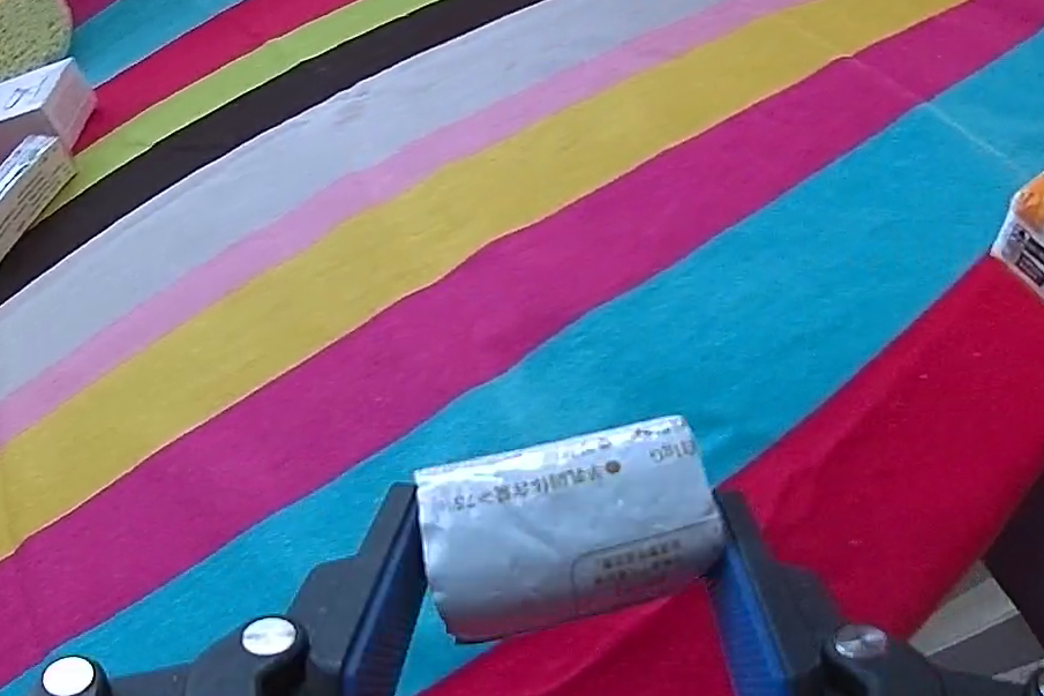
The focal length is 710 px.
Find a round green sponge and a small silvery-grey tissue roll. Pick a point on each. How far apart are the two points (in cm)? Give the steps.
Round green sponge: pixel (23, 34), depth ≈ 32.8 cm
Small silvery-grey tissue roll: pixel (568, 529), depth ≈ 10.0 cm
Difference across the image ≈ 41.8 cm
Depth difference = 32.8 - 10.0 = 22.8 cm
Total distance = √(difference across the image² + depth difference²) = √(41.8² + 22.8²) = 47.6 cm
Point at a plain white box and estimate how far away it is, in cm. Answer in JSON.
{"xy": [49, 102], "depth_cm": 29.0}
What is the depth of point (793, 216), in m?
0.240
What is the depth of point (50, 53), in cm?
33.7
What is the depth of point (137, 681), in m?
0.070
